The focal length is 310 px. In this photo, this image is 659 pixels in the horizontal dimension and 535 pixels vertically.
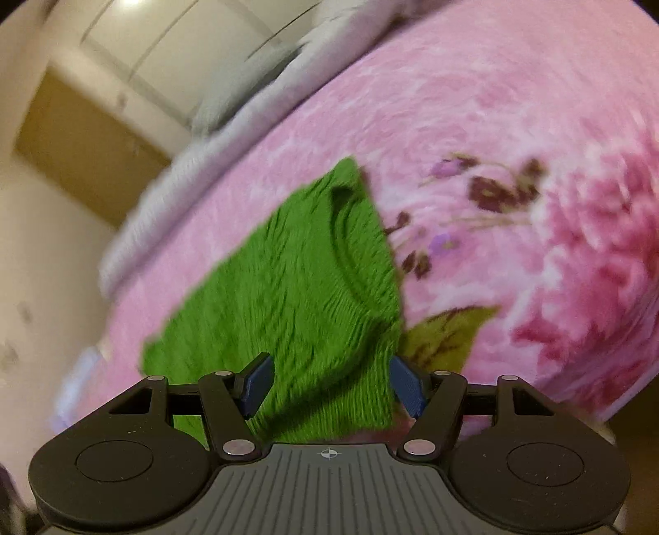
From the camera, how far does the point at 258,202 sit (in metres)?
0.53

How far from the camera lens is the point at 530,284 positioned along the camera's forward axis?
5.84 inches

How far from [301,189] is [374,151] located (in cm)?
10.1

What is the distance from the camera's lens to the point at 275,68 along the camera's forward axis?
27.88 inches

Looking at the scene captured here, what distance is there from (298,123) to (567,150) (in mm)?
586

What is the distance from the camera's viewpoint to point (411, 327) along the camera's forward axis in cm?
18.7

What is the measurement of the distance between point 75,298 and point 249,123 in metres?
1.73

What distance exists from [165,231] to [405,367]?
960 mm

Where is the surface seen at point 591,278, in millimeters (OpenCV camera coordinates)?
(146, -5, 126)

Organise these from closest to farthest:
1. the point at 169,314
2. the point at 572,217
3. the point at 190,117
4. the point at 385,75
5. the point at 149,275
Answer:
the point at 572,217 → the point at 385,75 → the point at 169,314 → the point at 149,275 → the point at 190,117

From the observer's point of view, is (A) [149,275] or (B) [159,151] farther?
(B) [159,151]

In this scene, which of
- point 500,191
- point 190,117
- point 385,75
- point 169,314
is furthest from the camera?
point 190,117

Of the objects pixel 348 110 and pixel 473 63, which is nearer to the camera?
pixel 473 63

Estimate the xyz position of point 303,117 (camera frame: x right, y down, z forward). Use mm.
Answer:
(-60, -389, 626)

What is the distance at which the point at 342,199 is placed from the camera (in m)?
0.29

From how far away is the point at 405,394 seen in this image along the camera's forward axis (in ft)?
0.36

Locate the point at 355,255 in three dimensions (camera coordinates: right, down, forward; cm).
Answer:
(2.0, -2.5, 24.3)

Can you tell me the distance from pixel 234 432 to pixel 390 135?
374mm

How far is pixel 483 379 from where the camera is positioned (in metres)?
0.15

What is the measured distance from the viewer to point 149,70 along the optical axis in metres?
1.41

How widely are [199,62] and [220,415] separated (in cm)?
225.2

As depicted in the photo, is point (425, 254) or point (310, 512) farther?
point (425, 254)

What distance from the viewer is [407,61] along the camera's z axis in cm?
45.6
